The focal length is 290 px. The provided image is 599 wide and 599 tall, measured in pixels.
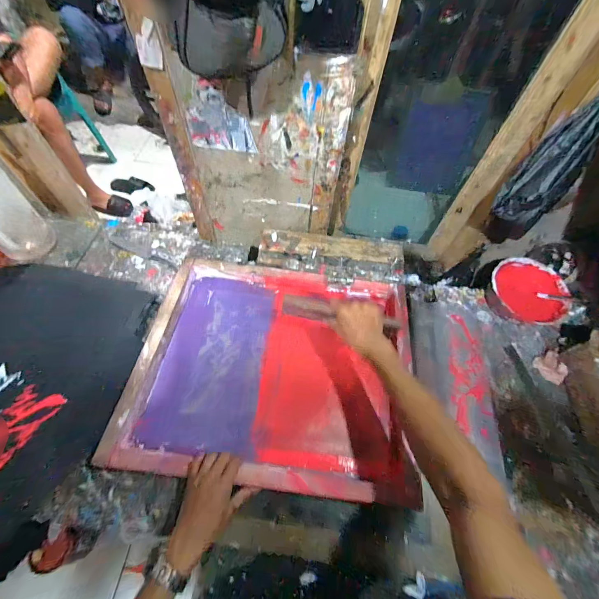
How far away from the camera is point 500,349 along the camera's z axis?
68.9cm

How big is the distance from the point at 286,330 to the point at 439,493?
399 millimetres

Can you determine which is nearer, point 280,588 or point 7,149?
point 280,588

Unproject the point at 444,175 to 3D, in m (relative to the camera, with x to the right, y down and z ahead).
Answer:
(0.416, -0.355, 0.832)

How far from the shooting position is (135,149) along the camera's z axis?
81.13 inches

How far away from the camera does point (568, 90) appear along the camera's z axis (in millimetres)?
544

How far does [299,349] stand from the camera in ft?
2.147

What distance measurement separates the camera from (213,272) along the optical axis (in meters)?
0.728

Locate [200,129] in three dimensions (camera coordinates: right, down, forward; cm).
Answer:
(-21.1, -36.1, 61.7)

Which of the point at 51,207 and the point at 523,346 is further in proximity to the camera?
the point at 51,207

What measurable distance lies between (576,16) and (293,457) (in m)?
0.920

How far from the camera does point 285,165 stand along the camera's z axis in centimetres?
67.2

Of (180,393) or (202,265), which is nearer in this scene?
(180,393)

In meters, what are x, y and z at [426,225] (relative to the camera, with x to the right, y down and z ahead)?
(0.405, -0.236, 0.922)

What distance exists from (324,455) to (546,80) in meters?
0.835

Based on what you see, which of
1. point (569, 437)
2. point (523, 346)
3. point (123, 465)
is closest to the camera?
point (123, 465)

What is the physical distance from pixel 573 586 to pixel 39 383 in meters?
0.993

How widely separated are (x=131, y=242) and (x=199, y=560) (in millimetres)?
729

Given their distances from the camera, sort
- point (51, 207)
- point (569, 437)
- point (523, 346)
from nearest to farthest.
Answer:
point (569, 437), point (523, 346), point (51, 207)

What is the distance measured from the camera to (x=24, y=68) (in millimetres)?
1230

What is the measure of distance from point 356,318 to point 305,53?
46.9 centimetres

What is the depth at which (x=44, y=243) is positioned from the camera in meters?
0.771

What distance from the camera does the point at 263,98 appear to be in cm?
55.8
